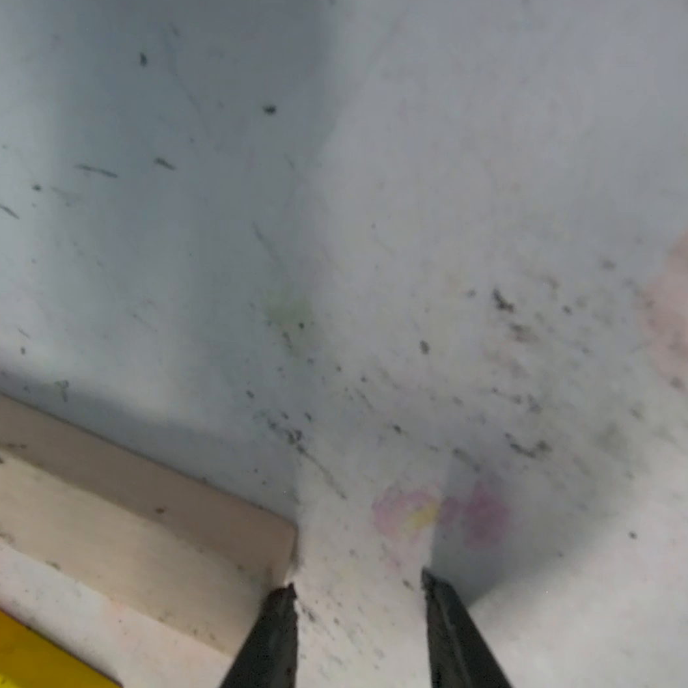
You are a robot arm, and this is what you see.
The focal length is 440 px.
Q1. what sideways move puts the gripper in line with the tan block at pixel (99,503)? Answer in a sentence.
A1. The left-right offset of the tan block at pixel (99,503) with respect to the end effector is 54 mm left.

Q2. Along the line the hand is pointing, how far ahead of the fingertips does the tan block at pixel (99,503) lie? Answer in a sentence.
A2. Only counting the approach direction, the tan block at pixel (99,503) is forward of the fingertip plane by 7 mm.

